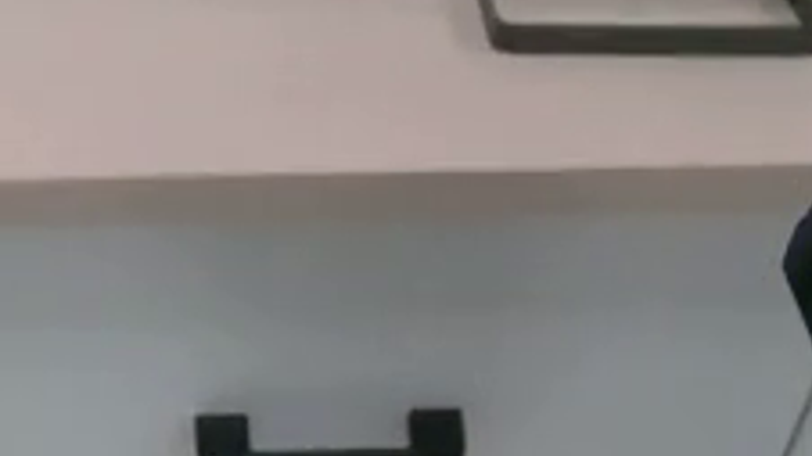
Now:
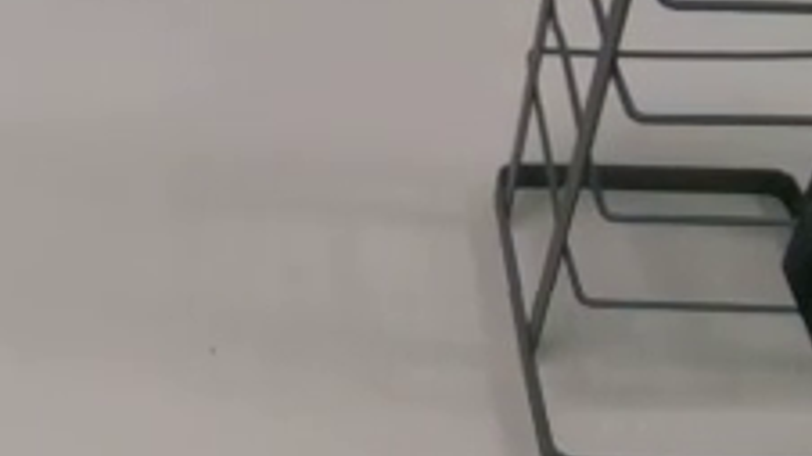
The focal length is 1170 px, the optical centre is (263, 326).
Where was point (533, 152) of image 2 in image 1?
out of view
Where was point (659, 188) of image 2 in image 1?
out of view
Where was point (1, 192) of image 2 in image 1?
out of view
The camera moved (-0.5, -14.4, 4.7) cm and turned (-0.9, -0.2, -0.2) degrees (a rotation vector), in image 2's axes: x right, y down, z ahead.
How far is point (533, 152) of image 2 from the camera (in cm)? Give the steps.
Same point in image 1: out of view, so can't triangulate
Depth ~ 45.7 cm
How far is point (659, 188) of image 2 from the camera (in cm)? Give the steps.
Same point in image 1: out of view, so can't triangulate
Depth ~ 44.2 cm
